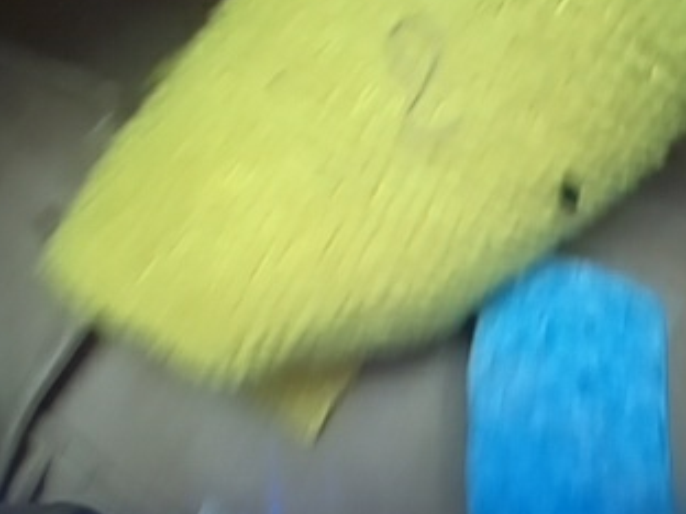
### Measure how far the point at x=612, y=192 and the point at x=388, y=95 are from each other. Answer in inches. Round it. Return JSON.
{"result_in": 1}

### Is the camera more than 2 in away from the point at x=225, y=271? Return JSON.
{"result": true}

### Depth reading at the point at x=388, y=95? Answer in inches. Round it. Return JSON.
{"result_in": 3}

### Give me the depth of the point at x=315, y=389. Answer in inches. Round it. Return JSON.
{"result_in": 4}

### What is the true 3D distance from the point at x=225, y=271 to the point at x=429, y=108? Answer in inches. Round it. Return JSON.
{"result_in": 1}

